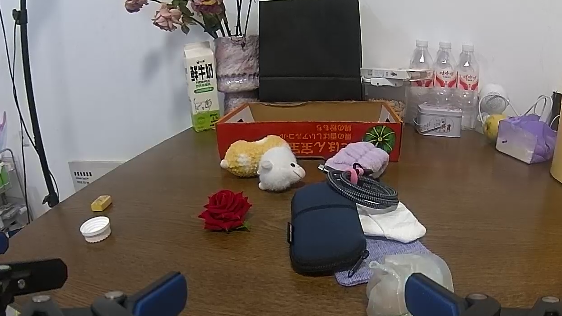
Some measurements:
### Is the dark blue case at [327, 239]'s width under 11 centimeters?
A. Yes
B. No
A

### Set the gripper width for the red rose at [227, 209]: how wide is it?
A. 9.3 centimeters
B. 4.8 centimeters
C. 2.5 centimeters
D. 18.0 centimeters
B

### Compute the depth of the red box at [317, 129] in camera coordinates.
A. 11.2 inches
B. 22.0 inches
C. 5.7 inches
B

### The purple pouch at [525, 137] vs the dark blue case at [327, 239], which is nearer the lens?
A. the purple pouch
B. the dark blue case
B

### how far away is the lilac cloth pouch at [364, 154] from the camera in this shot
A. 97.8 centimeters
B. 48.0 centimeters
B

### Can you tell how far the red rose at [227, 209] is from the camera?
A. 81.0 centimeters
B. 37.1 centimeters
B

